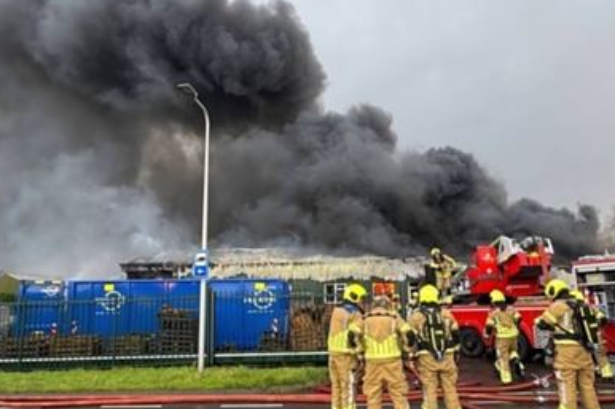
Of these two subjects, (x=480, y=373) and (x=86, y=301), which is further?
(x=86, y=301)

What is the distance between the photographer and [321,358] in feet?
31.8

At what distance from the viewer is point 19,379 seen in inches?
342

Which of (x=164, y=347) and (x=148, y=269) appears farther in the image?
(x=148, y=269)

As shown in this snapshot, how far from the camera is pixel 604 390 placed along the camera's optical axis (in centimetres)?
681

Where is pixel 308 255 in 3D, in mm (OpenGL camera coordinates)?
(131, -4921, -40502)

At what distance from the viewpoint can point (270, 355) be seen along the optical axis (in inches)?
378

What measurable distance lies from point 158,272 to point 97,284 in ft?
58.9

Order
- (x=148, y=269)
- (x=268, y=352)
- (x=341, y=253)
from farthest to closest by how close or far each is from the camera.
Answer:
(x=341, y=253) > (x=148, y=269) > (x=268, y=352)

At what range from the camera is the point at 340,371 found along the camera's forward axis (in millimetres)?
5217

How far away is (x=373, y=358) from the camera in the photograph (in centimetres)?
487

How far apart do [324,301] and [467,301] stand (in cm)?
404

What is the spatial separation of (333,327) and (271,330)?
5609 mm

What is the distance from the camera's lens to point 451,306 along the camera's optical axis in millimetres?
11047

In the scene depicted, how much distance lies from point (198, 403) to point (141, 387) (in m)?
1.54

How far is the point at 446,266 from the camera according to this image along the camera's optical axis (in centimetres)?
1090

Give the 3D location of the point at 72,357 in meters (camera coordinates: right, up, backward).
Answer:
(-5.24, -3.49, -9.89)

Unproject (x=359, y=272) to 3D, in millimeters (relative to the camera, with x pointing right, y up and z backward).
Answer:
(3697, -5054, -31275)

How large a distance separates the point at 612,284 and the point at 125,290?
12757 mm

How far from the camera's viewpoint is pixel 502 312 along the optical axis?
797cm

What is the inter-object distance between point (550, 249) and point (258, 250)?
31.9 meters

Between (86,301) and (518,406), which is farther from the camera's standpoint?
(86,301)

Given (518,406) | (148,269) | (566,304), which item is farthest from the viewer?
(148,269)
